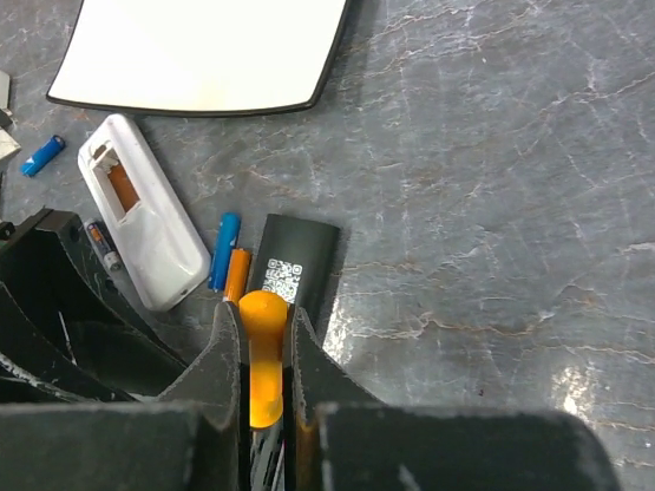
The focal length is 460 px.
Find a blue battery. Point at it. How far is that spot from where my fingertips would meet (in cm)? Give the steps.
Where the fingertips would meet: at (268, 317), depth ≈ 14.9 cm
Blue battery: at (231, 221), depth ≈ 25.2 cm
Forward = object depth − fingertip depth = 25.2 − 14.9 = 10.3 cm
Right of the fingertips ≈ -2.1 cm
Down from the fingertips ≈ -4.0 cm
Distance = √(forward² + right² + down²) = √(10.3² + (-2.1)² + (-4.0)²) = 11.2 cm
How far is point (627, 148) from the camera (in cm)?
17.9
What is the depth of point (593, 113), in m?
0.186
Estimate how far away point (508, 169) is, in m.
0.198
